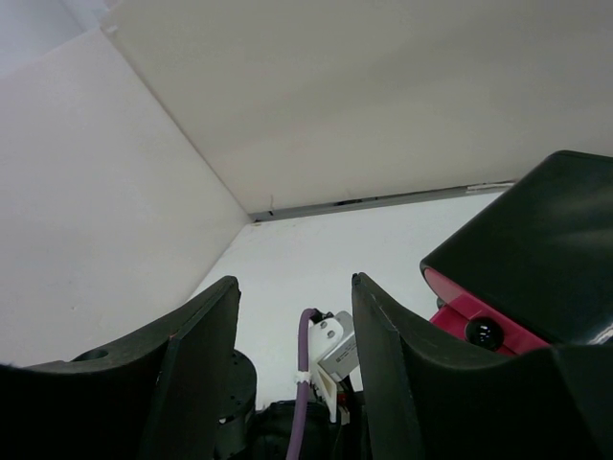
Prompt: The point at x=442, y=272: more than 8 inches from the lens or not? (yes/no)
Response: Yes

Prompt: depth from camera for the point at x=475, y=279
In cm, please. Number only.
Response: 32.0

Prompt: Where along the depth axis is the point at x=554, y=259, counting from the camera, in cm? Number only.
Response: 29.4

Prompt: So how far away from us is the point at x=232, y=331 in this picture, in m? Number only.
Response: 0.129

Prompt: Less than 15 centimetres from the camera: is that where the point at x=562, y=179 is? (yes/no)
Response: No

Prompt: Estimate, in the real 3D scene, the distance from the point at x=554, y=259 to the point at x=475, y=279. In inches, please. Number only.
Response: 2.4

